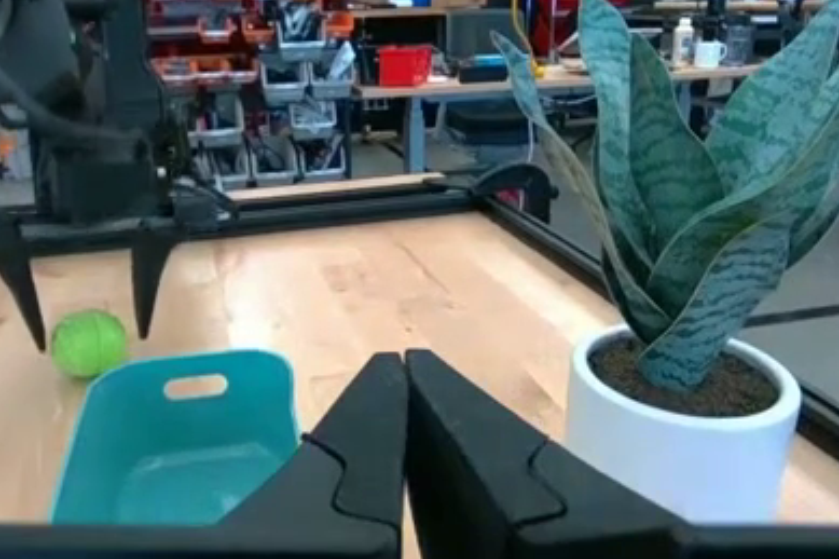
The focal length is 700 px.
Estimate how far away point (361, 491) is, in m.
0.063
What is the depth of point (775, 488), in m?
0.300
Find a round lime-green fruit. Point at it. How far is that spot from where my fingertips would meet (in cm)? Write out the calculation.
Where the fingertips would meet: at (400, 380), depth ≈ 10.9 cm
Round lime-green fruit: at (85, 342), depth ≈ 46.5 cm
Forward = object depth − fingertip depth = 46.5 − 10.9 = 35.6 cm
Right of the fingertips ≈ -17.6 cm
Down from the fingertips ≈ 3.5 cm
Straight-line distance = √(forward² + right² + down²) = √(35.6² + (-17.6)² + 3.5²) = 39.9 cm
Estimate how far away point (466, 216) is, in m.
0.780
